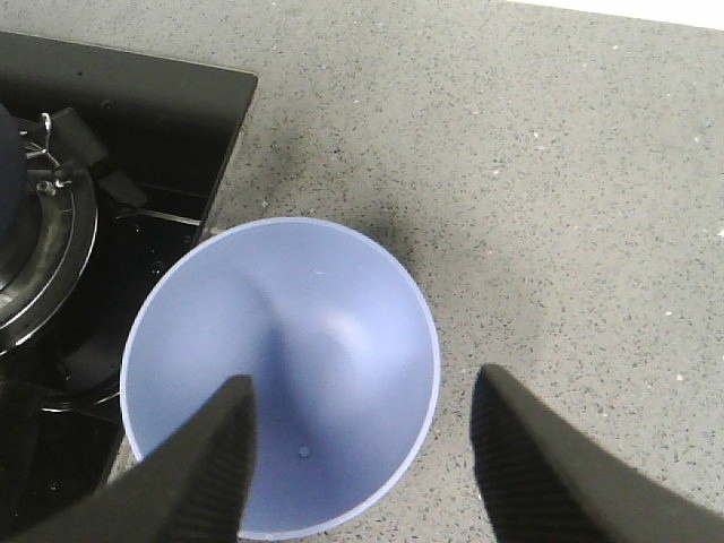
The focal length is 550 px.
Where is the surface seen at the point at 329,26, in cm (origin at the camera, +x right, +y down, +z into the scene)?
(-2.8, -17.9, 42.6)

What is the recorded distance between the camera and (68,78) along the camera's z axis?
41.4 cm

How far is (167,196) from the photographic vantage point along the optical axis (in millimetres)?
374

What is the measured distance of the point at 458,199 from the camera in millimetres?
365

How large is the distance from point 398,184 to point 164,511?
318 millimetres

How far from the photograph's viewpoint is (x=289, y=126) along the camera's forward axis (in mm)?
394

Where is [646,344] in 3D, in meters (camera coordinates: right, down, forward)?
(0.163, 0.049, 0.325)

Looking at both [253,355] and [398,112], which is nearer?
[253,355]

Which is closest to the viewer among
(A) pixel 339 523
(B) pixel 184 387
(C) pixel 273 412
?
(A) pixel 339 523

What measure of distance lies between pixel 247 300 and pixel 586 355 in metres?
0.199

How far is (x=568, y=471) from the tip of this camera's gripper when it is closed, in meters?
0.050

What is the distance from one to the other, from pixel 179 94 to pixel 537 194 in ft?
0.862

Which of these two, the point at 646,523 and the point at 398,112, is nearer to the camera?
the point at 646,523

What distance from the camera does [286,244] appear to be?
0.297 metres

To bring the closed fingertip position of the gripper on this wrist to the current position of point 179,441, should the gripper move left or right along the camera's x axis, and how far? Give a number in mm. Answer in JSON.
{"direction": "left", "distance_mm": 30}

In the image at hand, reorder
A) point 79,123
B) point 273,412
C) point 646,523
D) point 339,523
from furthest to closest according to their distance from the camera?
point 79,123 > point 273,412 > point 339,523 > point 646,523

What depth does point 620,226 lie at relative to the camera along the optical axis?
13.90 inches

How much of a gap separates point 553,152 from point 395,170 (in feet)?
0.352

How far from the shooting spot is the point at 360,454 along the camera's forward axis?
28.1cm

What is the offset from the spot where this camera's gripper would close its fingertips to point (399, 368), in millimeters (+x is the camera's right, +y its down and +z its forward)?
(17, 26, 176)

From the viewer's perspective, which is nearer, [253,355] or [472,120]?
[253,355]

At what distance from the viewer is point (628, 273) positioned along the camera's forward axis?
0.341m

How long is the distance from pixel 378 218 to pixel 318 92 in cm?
11.2

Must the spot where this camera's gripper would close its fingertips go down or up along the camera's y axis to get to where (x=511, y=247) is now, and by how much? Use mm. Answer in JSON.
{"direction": "up", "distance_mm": 40}

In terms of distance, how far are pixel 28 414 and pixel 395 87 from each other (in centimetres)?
31.4

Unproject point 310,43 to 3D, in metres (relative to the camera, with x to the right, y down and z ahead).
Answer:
(-0.042, -0.164, 0.421)

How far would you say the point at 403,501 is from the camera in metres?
0.299
